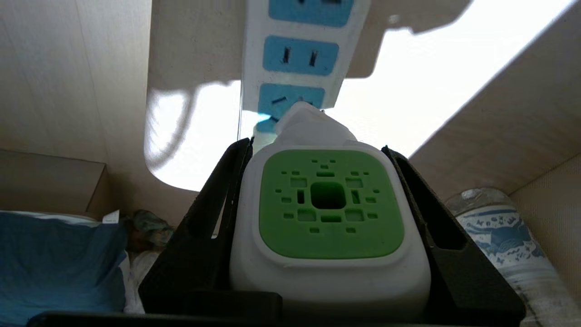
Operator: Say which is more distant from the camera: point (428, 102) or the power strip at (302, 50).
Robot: point (428, 102)
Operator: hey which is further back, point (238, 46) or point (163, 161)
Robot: point (163, 161)
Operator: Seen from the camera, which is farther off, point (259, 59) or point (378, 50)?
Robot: point (378, 50)
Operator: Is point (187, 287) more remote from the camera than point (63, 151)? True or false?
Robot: false
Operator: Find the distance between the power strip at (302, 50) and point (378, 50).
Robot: approximately 2.3 inches
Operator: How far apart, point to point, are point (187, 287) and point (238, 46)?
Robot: approximately 5.8 inches
